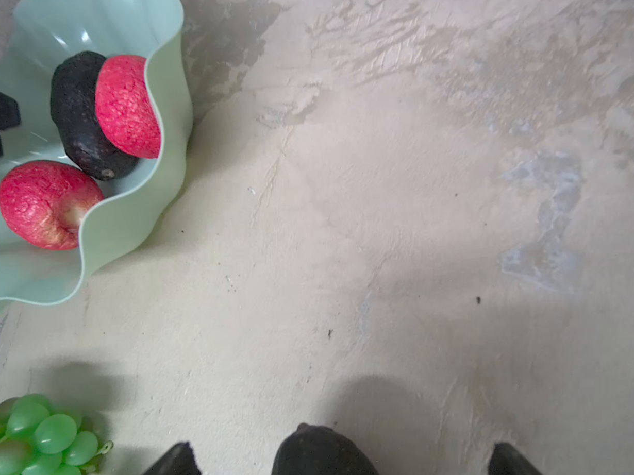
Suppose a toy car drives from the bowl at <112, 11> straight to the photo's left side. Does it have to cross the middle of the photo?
no
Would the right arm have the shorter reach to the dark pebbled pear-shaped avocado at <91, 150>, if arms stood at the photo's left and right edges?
no
